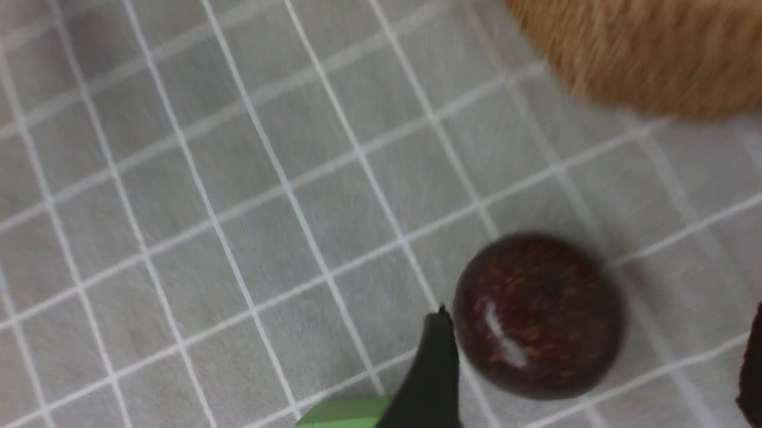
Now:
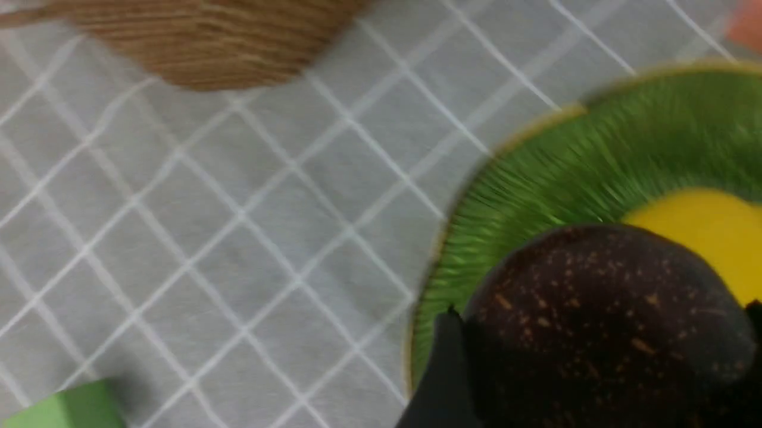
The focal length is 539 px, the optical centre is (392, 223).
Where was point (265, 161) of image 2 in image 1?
[664, 213]
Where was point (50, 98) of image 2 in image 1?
[400, 56]
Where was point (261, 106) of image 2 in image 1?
[676, 144]
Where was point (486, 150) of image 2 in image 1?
out of view
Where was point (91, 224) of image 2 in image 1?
[418, 220]
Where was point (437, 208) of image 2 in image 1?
out of view
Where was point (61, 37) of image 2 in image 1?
out of view
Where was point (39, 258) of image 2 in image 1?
[344, 238]
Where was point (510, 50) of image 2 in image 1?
out of view
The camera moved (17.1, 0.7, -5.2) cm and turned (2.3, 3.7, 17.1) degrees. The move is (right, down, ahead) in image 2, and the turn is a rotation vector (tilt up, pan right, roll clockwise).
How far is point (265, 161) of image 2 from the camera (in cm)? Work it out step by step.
Same point in image 1: (664, 213)
Lens distortion: small
Corrected for the turn = (664, 213) rotated by (-2.3, -3.7, -17.1) degrees = (610, 162)
Shift in x = 610 - 265 = 345 px
Pixels from centre = 610 - 392 = 218 px
Depth = (focal length × move right - pixels from centre × move ahead) / shift = (539 × 17.1 - 218 × (-5.2)) / 345 = (9216.9 - (-1133.6)) / 345 = 10350.5 / 345 = 30.0 cm
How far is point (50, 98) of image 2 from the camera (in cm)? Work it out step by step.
Same point in image 1: (400, 56)
Lens distortion: small
Corrected for the turn = (400, 56) rotated by (-2.3, -3.7, -17.1) degrees = (320, 89)
Shift in x = 320 - 50 = 270 px
Pixels from centre = 320 - 392 = -72 px
Depth = (focal length × move right - pixels from centre × move ahead) / shift = (539 × 17.1 - (-72) × (-5.2)) / 270 = (9216.9 - 374.4) / 270 = 8842.5 / 270 = 32.8 cm
